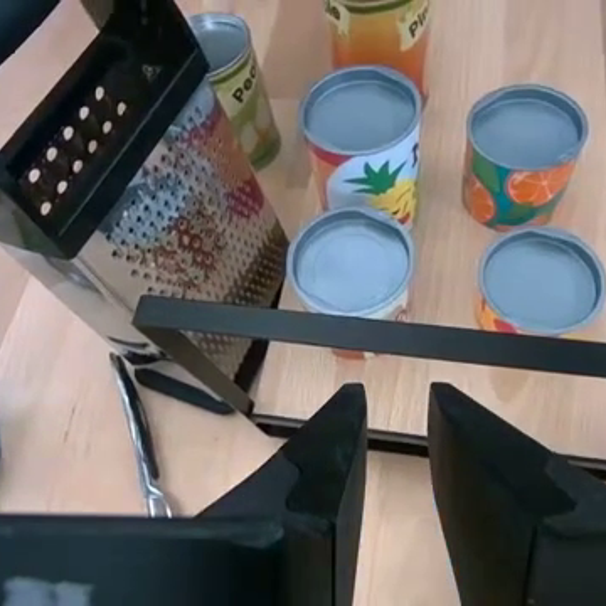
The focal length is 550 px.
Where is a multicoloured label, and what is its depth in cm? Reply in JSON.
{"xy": [377, 27], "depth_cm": 31.1}
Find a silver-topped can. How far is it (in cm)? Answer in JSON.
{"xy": [350, 249], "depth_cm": 28.4}
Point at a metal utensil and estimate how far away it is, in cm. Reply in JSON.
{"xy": [157, 502], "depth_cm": 31.8}
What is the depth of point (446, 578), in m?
0.294
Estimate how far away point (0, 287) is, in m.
0.416
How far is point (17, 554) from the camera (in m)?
0.036
